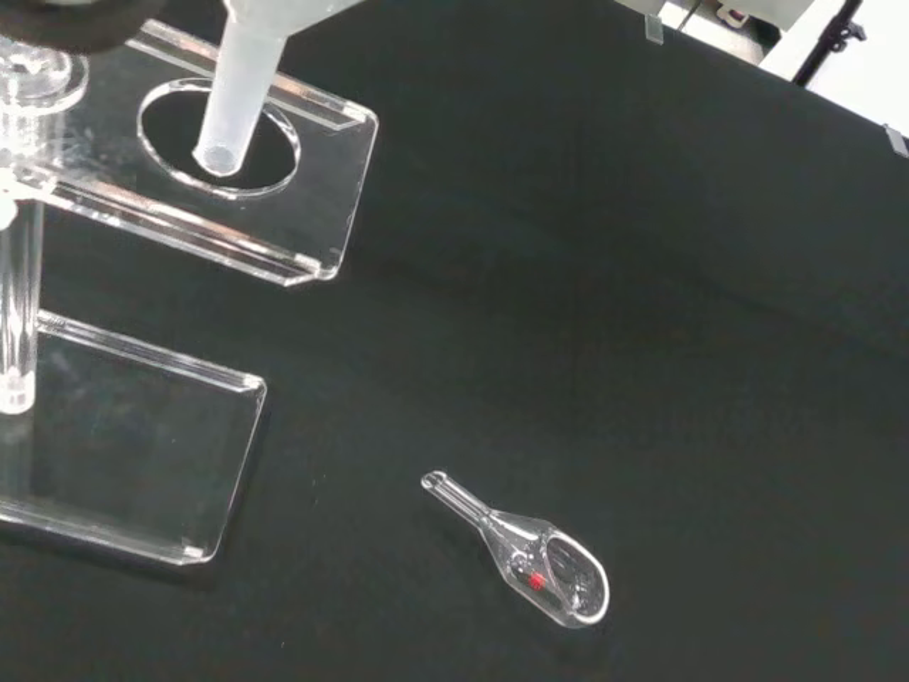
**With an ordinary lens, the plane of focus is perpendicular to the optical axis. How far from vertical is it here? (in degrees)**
47 deg

